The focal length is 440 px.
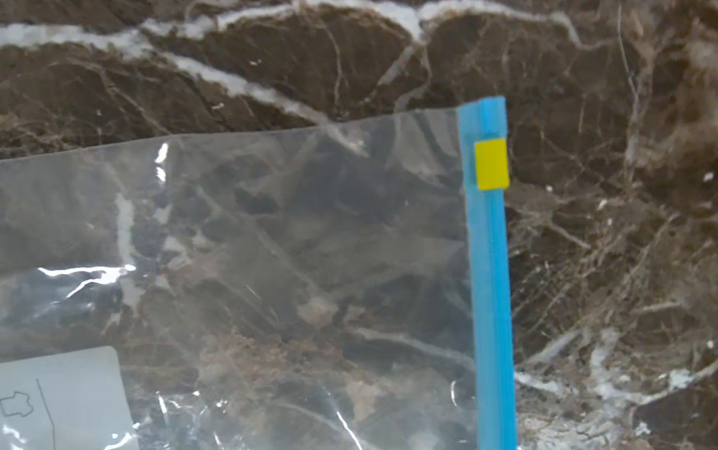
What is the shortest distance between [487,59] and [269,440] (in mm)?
153

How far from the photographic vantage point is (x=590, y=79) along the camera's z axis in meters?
0.166

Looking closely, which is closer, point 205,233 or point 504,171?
point 504,171

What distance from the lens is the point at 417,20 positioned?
167mm

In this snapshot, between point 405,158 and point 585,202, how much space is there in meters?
0.068

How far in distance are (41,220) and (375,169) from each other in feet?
0.403

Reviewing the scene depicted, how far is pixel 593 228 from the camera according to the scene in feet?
0.537

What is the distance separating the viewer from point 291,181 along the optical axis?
0.163 m

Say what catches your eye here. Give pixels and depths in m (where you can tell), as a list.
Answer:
- clear zip bag (242, 261)
- yellow slider (491, 163): 0.136 m

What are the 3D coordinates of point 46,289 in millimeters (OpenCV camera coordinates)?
(-115, 23, 160)

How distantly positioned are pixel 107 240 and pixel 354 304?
9.3 cm

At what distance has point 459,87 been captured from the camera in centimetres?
16.6

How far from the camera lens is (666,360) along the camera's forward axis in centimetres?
16.2

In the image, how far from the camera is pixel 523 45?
0.547ft

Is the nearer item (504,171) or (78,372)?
(504,171)

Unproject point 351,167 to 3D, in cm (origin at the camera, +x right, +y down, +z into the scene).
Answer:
(-0.3, -1.9, 16.4)

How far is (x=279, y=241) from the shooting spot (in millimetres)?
162
